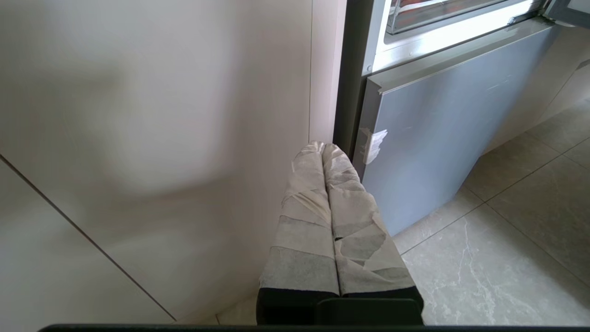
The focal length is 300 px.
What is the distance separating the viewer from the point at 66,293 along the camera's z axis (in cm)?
52.1

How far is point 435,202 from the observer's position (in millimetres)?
1159

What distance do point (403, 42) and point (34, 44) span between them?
0.547 metres

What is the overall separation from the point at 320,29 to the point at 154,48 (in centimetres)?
24.9

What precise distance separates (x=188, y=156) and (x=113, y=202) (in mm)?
131

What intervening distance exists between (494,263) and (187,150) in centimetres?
121.3

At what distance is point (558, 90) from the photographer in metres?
1.332

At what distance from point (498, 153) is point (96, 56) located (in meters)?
1.690

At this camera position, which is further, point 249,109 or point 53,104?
point 249,109

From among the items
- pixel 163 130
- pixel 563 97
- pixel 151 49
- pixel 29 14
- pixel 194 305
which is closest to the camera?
pixel 29 14

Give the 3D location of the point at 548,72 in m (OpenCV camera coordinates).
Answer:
(0.944, -0.366, 1.108)

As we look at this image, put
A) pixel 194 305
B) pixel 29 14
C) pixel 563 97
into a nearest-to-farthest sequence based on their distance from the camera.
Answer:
pixel 29 14 < pixel 194 305 < pixel 563 97

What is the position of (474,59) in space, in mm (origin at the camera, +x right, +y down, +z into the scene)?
(371, -231, 616)

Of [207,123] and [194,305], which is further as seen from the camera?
[194,305]

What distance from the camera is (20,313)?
488 mm

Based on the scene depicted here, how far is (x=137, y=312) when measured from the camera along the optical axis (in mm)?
689

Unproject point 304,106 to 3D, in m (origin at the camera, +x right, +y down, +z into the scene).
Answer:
(0.018, -0.119, 0.559)

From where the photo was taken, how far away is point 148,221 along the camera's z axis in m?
0.522

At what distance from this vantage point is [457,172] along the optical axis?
41.57 inches

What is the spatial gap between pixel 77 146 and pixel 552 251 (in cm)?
155.0

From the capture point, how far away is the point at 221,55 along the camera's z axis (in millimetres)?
403

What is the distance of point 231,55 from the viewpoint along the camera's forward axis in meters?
0.411

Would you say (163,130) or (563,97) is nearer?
(163,130)
